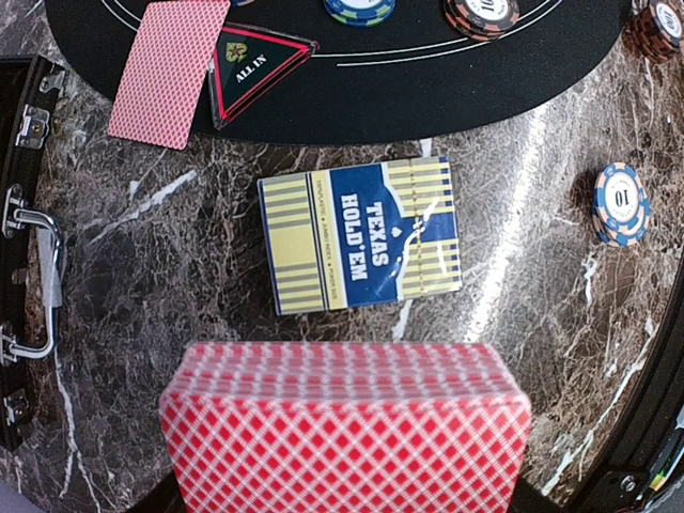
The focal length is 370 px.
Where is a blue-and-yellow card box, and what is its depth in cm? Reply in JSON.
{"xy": [359, 235], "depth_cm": 16.7}
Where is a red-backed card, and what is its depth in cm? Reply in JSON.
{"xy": [174, 43], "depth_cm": 16.8}
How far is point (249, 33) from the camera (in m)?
0.170
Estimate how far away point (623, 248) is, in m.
0.179
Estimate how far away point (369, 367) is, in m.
0.062
